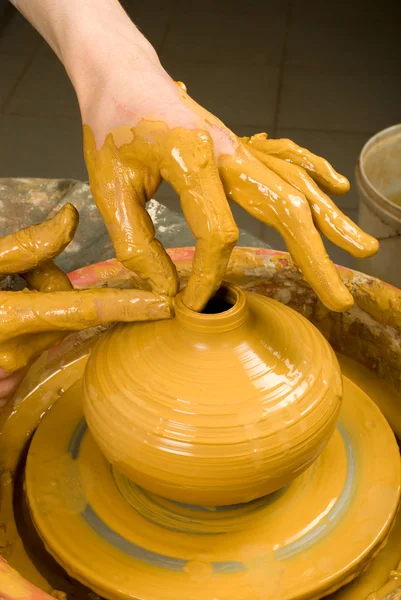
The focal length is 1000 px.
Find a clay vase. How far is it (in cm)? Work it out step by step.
Location: (213, 399)
Opposite edges: (85, 415), (341, 383)
Size in pixels = sqrt((341 - 85)^2 + (415 - 383)^2) = 258 px
Actual size: about 14.5 cm
Distance = focal length * actual size / size in pixels = 1000 * 14.5 / 258 = 56.2 cm
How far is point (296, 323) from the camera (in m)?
0.601
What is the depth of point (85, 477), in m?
0.625
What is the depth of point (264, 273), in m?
0.747
